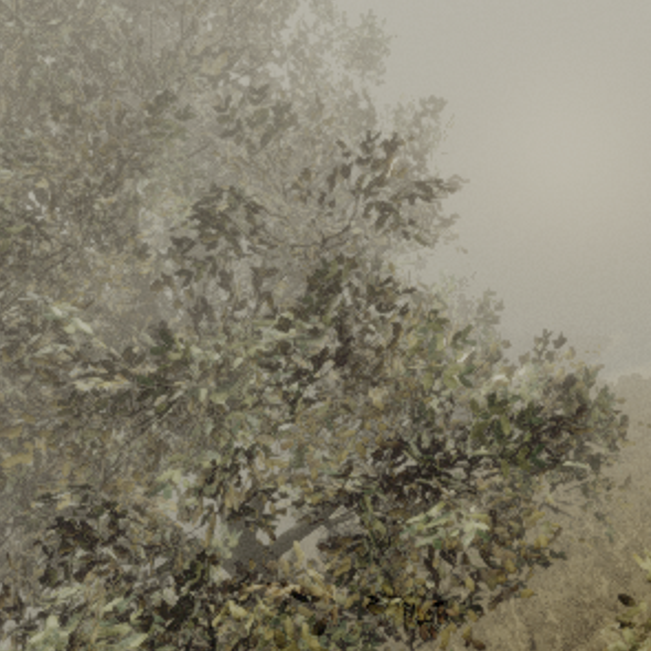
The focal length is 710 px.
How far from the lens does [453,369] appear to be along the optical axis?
236 inches

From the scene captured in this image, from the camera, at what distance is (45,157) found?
6.35 meters

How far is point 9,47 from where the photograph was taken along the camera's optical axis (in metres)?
7.27

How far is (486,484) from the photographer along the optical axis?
708 centimetres

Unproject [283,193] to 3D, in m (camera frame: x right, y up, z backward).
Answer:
(-0.46, 1.61, -8.42)

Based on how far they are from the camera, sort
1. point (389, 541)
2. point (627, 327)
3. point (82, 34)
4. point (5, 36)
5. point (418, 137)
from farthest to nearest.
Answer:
point (627, 327), point (418, 137), point (82, 34), point (5, 36), point (389, 541)

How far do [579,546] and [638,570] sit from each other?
2.60 metres

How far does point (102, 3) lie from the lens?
26.7 ft

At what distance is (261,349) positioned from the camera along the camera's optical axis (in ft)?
20.7

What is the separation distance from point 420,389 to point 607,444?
15.1 feet

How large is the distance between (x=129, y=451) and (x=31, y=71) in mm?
4372

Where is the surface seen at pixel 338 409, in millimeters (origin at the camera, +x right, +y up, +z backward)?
(178, -723, -6907)

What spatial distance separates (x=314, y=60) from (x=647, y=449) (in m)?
13.7

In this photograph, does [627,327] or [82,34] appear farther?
[627,327]

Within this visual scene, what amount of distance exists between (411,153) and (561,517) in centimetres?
955

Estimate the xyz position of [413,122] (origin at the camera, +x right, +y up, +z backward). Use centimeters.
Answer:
(171, 394, -1311)

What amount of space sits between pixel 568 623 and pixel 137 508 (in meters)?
8.07

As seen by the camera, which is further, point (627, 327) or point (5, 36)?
point (627, 327)

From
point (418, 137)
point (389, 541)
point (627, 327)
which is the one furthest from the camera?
point (627, 327)

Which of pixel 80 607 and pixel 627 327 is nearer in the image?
pixel 80 607

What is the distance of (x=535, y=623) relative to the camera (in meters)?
13.2

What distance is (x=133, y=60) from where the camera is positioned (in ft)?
27.1

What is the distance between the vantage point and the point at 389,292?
6350 millimetres
